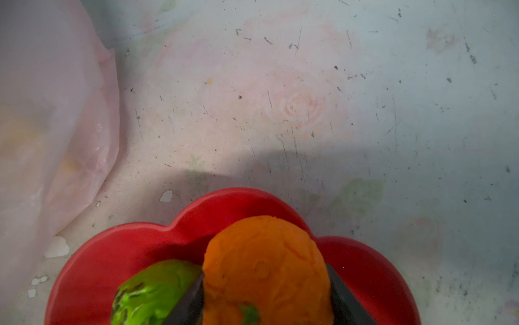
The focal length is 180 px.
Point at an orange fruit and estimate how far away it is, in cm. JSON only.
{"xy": [263, 266], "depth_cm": 7.2}
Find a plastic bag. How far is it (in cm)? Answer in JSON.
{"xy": [58, 75], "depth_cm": 11.6}
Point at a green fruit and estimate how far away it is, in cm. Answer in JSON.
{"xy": [146, 298], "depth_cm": 9.2}
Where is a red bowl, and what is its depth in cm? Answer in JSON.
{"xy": [130, 246], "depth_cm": 11.5}
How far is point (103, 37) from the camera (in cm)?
17.8
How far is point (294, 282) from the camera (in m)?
0.070
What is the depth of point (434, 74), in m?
0.176
